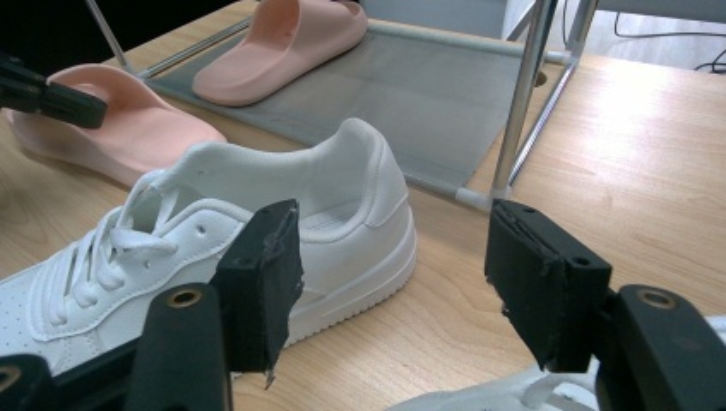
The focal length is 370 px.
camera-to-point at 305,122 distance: 38.5 centimetres
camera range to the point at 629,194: 28.4 centimetres
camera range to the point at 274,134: 37.8 centimetres
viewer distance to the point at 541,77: 41.6 centimetres
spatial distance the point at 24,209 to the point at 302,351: 30.4 centimetres
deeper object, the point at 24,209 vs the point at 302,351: the point at 24,209
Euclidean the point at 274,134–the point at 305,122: 3.4 centimetres
